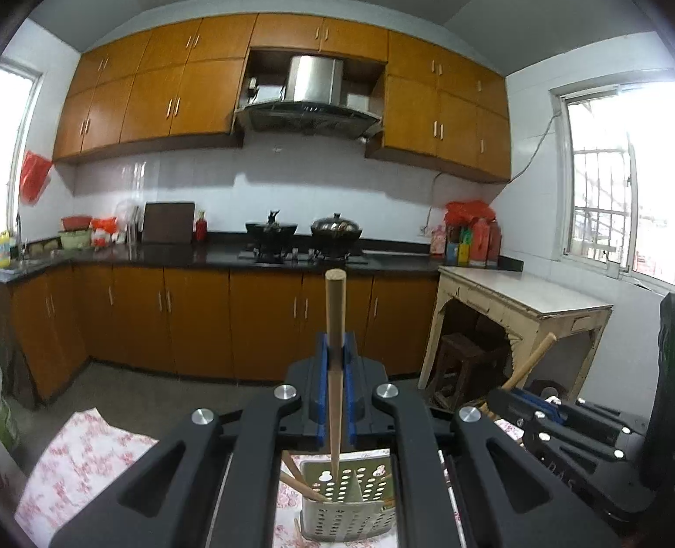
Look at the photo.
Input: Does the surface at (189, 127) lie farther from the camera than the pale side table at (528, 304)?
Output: yes
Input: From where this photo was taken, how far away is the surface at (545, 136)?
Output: 1.28m
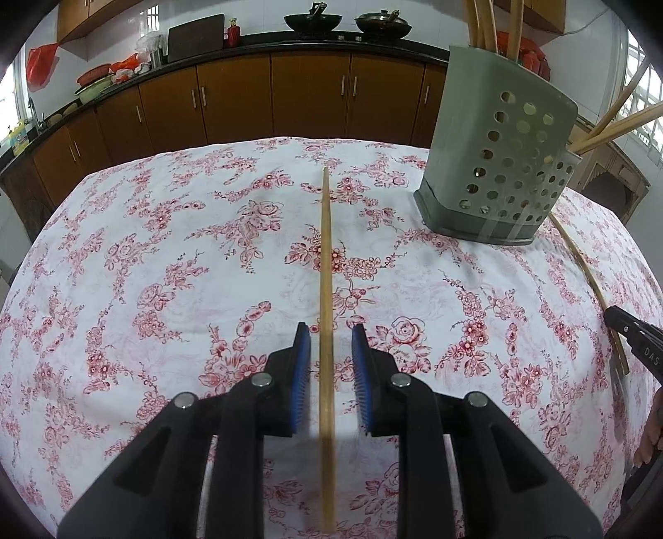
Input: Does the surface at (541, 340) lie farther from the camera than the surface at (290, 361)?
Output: yes
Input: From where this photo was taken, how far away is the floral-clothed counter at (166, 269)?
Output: 0.15m
